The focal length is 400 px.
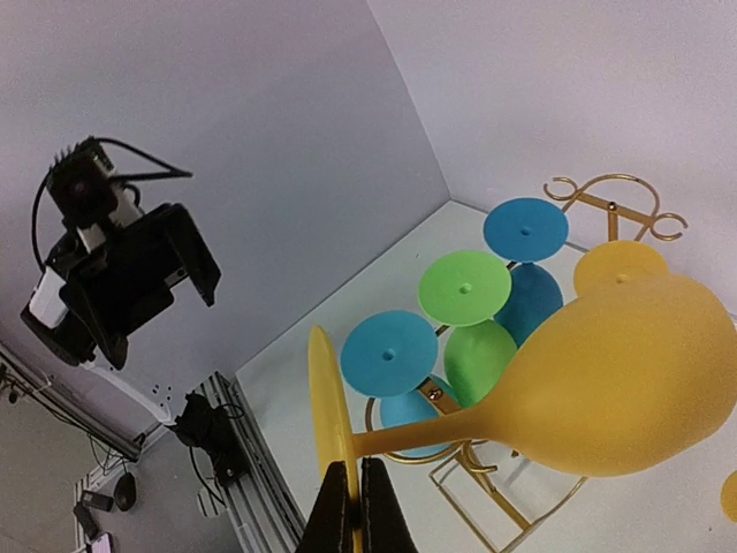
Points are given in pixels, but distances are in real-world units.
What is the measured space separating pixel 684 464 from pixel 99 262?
675mm

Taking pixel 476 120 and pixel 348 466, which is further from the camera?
pixel 476 120

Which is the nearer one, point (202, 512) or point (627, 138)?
point (627, 138)

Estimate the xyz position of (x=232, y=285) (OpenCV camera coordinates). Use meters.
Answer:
(-0.277, 0.017, 0.825)

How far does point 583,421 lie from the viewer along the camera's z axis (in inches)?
4.04

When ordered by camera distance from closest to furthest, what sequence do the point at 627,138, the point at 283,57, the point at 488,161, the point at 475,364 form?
the point at 475,364
the point at 627,138
the point at 283,57
the point at 488,161

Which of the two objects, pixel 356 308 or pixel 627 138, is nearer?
pixel 627 138

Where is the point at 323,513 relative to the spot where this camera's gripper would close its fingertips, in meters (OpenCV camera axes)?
(-0.007, -0.005, -0.025)

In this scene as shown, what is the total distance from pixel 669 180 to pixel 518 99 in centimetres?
29.5

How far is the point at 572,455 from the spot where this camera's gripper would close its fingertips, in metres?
0.070

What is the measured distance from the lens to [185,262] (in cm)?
24.4

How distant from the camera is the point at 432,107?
83.4 cm

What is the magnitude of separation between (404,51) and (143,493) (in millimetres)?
1143

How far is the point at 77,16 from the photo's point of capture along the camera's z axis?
468 millimetres

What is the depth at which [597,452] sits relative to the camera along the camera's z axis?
4.02 inches

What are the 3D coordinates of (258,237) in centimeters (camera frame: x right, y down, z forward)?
(-21.5, -8.3, 81.6)

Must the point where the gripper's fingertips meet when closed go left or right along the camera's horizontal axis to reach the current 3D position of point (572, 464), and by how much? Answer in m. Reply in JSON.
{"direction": "right", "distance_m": 0.070}

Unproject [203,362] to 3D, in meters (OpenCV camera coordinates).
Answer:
(-0.362, 0.196, 0.850)

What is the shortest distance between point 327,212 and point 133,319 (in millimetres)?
637

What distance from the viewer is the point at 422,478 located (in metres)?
0.534

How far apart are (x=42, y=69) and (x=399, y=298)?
849 mm

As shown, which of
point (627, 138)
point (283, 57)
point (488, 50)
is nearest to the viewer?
point (627, 138)

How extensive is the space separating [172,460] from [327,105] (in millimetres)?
851

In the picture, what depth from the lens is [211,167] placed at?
0.713 m

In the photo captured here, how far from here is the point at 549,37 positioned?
18.43 inches

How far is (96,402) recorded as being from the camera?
743 millimetres

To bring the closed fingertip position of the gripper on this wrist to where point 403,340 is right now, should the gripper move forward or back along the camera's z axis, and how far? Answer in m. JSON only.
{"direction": "forward", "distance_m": 0.198}
